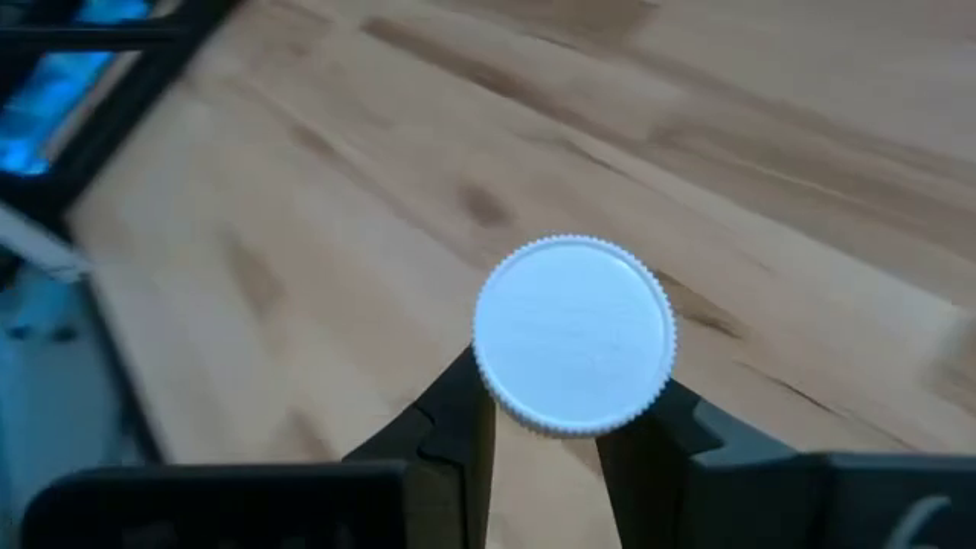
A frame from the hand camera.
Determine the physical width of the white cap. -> Just about 2.6 centimetres.
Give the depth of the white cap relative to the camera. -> 6.5 centimetres from the camera.
